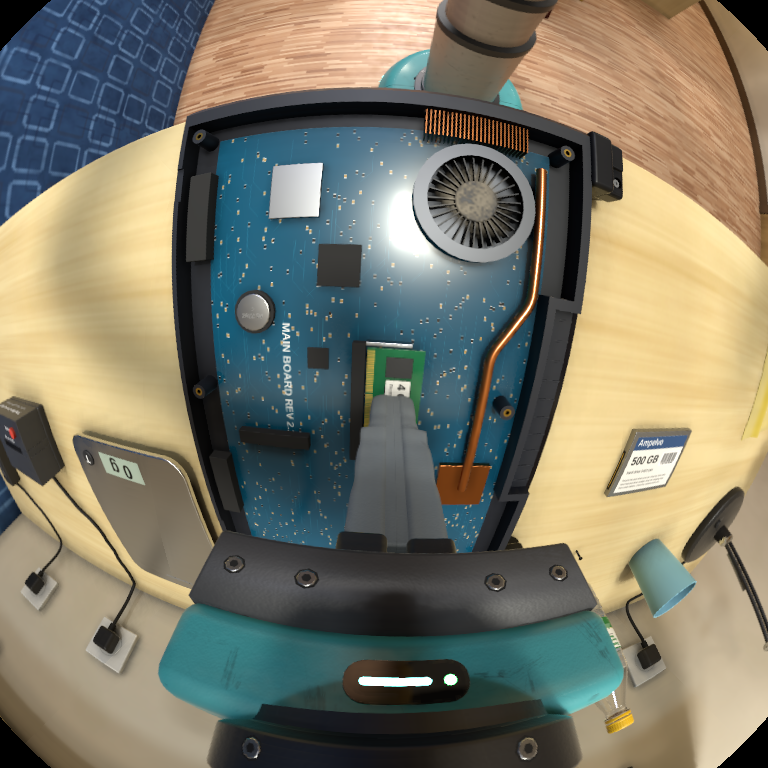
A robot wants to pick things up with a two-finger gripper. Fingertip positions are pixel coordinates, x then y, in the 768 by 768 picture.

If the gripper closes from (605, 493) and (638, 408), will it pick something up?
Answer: No

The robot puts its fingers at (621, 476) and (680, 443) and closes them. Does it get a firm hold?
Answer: No

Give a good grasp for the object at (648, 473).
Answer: [[632, 496], [668, 418]]

